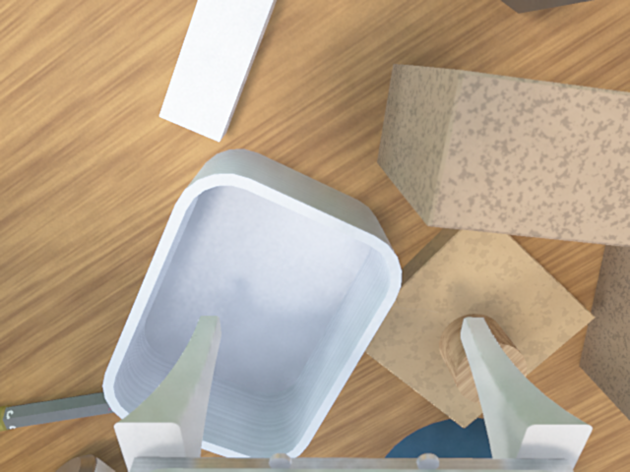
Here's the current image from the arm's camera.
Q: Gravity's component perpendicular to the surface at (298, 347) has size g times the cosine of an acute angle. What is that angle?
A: 0 degrees
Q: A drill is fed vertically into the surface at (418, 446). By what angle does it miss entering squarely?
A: 90 degrees
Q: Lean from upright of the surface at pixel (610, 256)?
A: 0 degrees
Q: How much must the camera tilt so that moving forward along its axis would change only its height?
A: 20 degrees
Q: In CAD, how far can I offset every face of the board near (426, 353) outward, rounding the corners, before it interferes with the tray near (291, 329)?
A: 4 millimetres
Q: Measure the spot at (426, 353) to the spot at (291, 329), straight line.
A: 59 millimetres
